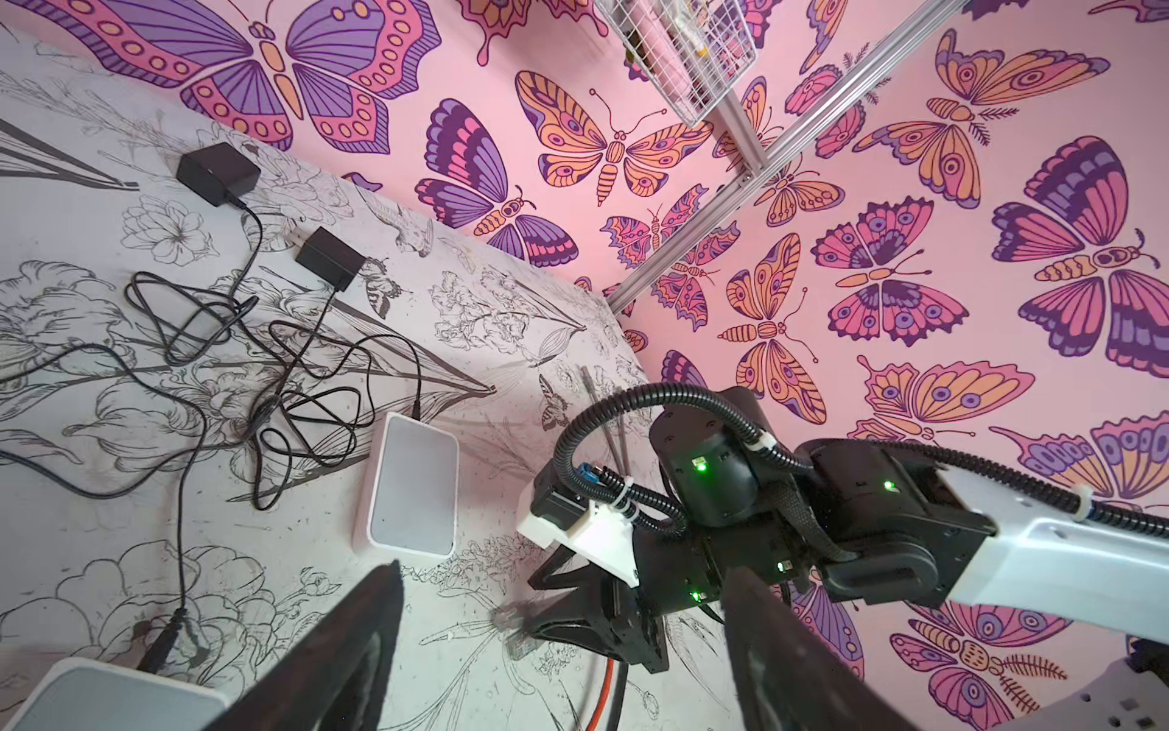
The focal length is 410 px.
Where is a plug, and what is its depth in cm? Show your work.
Location: (217, 171)
Endpoints: (200, 195), (235, 148)
Apparent size = sqrt((235 - 200)^2 + (195 - 148)^2) = 59 px
Physical size: about 5.2 cm
Depth = focal length * physical size / apparent size = 410 * 5.2 / 59 = 36.1 cm
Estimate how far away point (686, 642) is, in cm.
47.7
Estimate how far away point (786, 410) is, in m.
0.744
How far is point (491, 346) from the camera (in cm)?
52.9
